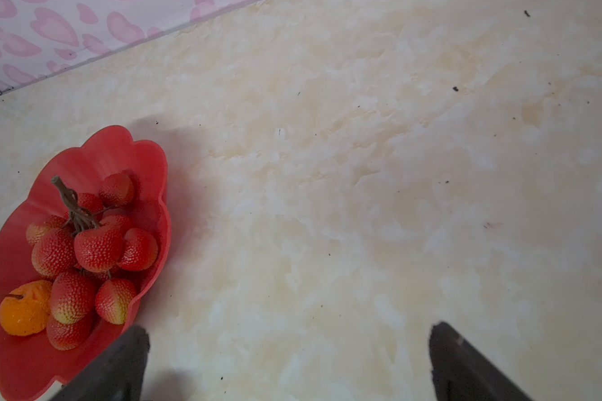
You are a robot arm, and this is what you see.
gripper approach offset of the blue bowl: Not visible.
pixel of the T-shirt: Not found.
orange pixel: 24,314
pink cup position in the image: Can't see any pink cup.
